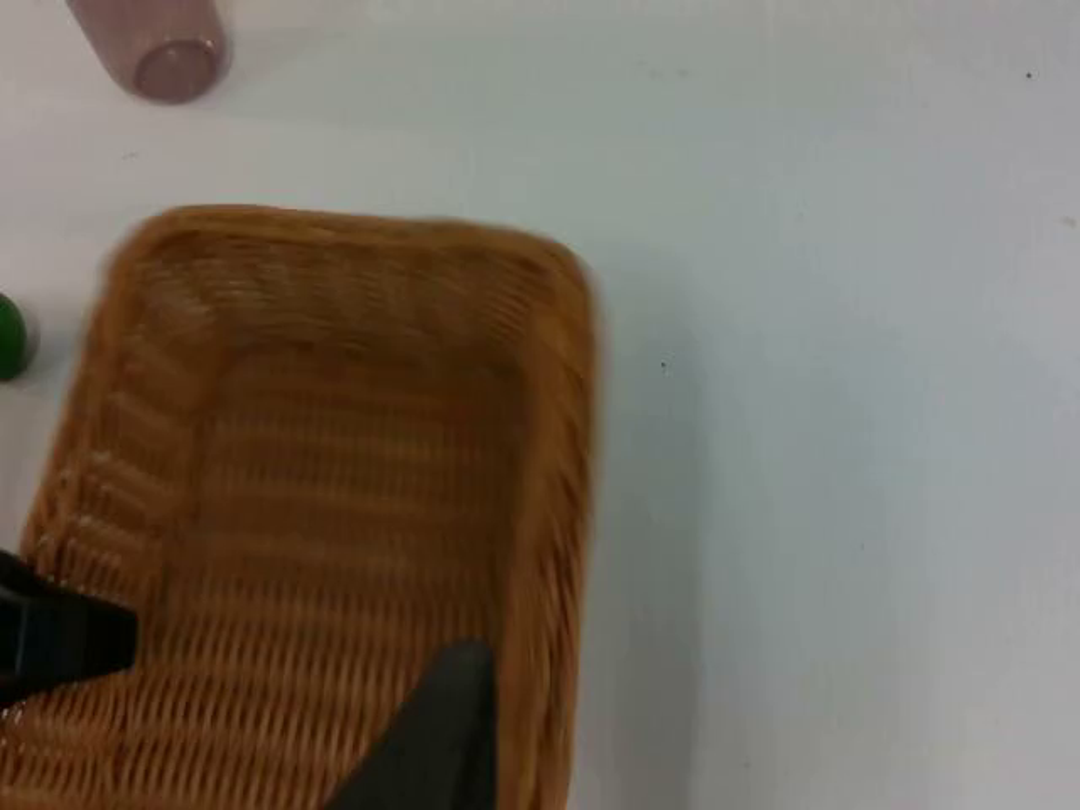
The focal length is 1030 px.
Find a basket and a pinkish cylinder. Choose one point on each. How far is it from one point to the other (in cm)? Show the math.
Basket: pixel (321, 463), depth ≈ 44.3 cm
Pinkish cylinder: pixel (159, 46), depth ≈ 51.2 cm
Difference in the image plane ≈ 22.5 cm
Depth difference = 51.2 - 44.3 = 6.9 cm
Distance = sqrt(difference in the image plane^2 + depth difference^2) = sqrt(22.5^2 + 6.9^2) = 23.5 cm
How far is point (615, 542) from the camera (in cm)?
42.8
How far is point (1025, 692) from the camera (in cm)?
39.6
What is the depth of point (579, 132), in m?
0.529
